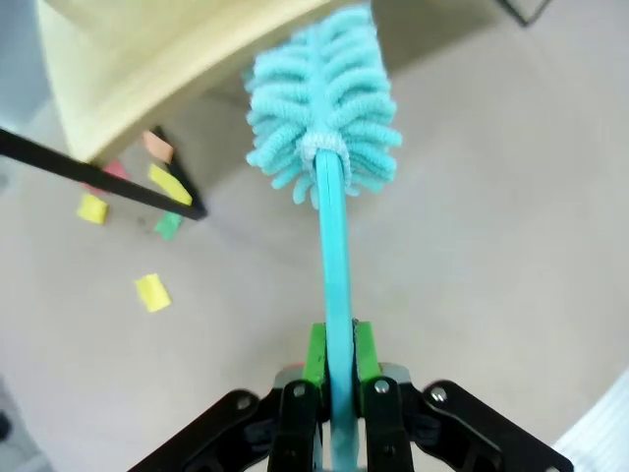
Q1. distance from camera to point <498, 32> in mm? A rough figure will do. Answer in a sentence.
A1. Its depth is about 300 mm.

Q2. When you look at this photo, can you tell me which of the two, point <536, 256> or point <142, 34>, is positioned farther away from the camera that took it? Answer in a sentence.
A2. That's point <536, 256>.

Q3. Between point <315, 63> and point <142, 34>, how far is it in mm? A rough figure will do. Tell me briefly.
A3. 94 mm

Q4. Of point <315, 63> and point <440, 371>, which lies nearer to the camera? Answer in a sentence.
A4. Point <315, 63> sits closer.

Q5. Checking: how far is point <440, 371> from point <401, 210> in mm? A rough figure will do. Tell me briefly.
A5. roughly 143 mm

